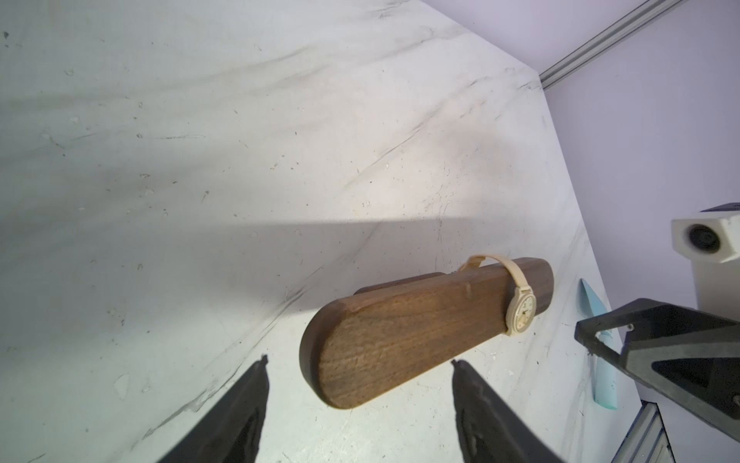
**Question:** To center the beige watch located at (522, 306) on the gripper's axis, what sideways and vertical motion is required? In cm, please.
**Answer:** Right by 12.4 centimeters / down by 5.5 centimeters.

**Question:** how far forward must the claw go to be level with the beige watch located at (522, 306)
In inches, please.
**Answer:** 3.7 inches.

